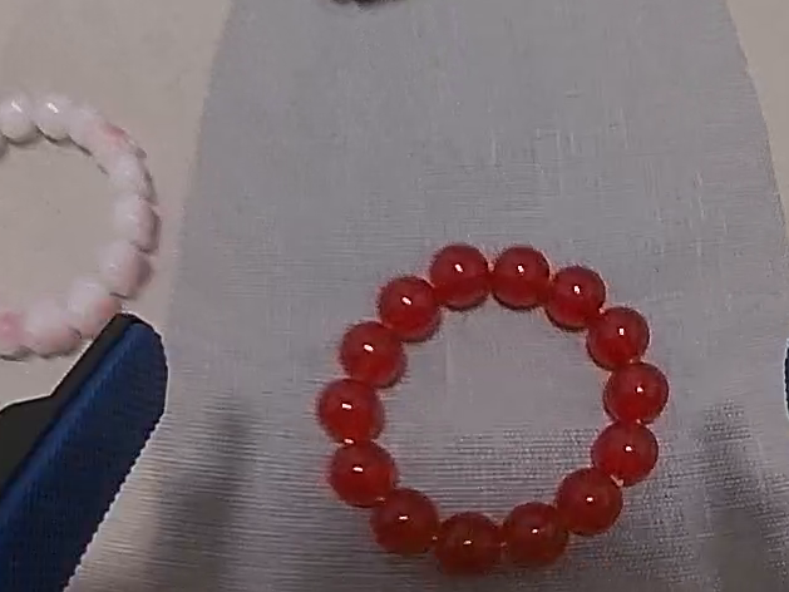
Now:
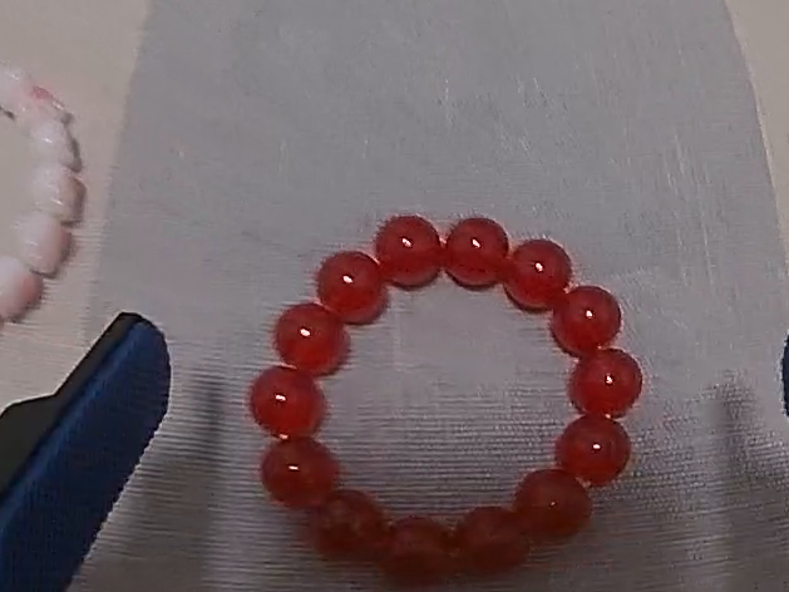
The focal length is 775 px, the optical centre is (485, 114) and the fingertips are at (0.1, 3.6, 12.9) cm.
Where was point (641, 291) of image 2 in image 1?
[667, 311]
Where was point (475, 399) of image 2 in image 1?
[519, 408]
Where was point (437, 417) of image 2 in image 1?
[485, 423]
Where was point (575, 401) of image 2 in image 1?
[608, 410]
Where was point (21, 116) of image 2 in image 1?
[97, 151]
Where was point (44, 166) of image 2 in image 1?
[123, 198]
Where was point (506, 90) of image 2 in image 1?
[543, 131]
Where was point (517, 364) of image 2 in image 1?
[556, 376]
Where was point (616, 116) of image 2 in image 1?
[643, 154]
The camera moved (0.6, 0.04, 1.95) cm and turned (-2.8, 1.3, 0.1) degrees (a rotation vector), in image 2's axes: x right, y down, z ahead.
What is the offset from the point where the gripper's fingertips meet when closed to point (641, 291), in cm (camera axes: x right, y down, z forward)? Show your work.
In image 1: (667, 311)
Lens distortion: too large to triangulate
Depth by eye ≈ 15.7 cm
Right of the camera ≈ 3.3 cm
Down from the camera ≈ 3.7 cm
From the fingertips = (right, down, depth) − fingertips = (3.3, 3.7, 15.7) − (0.1, 3.6, 12.9) = (3.2, 0.1, 2.8) cm
Would closing now pinch that exact spot? no
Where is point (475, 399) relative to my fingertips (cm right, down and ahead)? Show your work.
In image 1: (519, 408)
Lens distortion: small
Corrected for the turn = (519, 408) rotated by (2.8, -1.3, -0.1) degrees = (501, 365)
Parallax in y = 365 − 399 = -34 px
Pixels from centre = 365 − 114 = 251 px
Depth = (focal length × move down − pixels from centre × move ahead) ÷ parallax = (775 × 0.04 − 251 × 1.95) ÷ (-34) = (31 − 489.45) ÷ (-34) = -458.45 ÷ (-34) = 13.5 cm
Right of the camera ≈ -0.2 cm
Down from the camera ≈ 5.2 cm
From the fingertips = (right, down, depth) − fingertips = (-0.2, 5.2, 13.5) − (0.1, 3.6, 12.9) = (-0.3, 1.6, 0.6) cm
Would closing now pinch that exact spot? maybe
